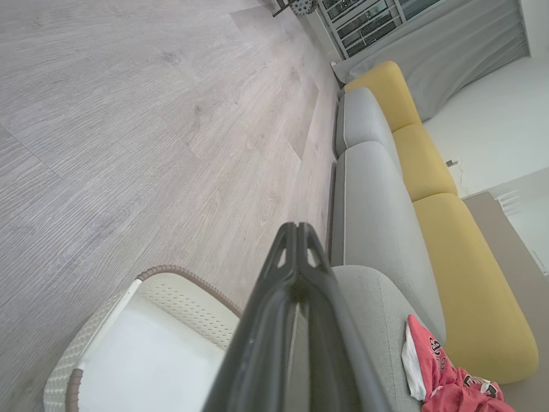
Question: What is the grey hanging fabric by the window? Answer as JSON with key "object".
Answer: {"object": "curtain"}

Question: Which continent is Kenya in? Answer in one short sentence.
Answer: Kenya is in Africa.

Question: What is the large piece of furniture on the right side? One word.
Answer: Sofa

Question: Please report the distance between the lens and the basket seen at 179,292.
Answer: Estimated at 46.9 cm.

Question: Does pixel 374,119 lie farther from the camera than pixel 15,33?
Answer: Yes

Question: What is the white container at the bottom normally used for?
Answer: It is normally used for holding or storing things.

